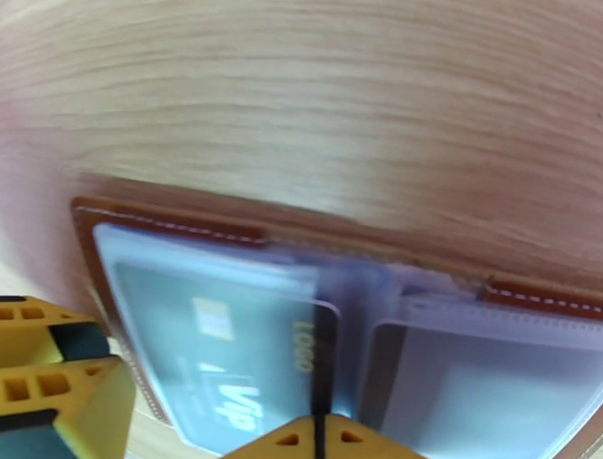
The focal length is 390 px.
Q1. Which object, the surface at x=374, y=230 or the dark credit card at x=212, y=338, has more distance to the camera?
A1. I'd go with the dark credit card at x=212, y=338.

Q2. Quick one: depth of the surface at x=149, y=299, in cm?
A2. Roughly 9.3 cm.

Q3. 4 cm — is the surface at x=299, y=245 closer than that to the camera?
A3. No.

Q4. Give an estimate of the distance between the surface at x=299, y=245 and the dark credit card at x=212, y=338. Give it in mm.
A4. About 35 mm, straight-line.

